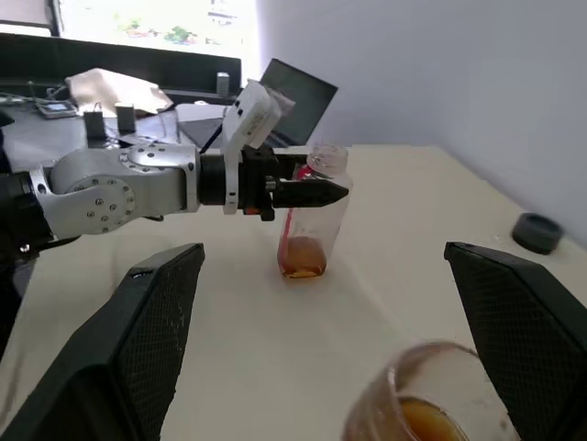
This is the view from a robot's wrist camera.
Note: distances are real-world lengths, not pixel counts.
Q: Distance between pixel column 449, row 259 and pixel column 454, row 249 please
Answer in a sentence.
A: The distance of pixel column 449, row 259 from pixel column 454, row 249 is about 4 mm.
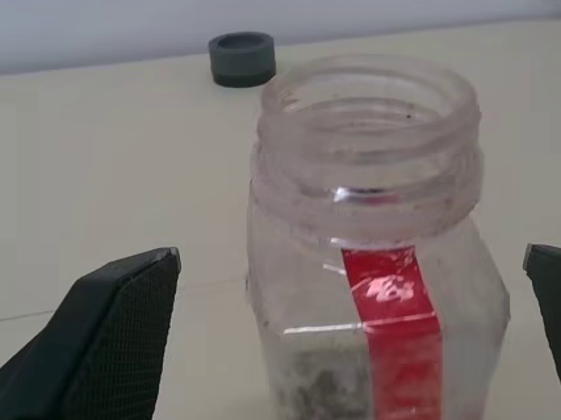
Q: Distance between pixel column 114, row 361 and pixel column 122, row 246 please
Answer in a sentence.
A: The distance of pixel column 114, row 361 from pixel column 122, row 246 is about 228 mm.
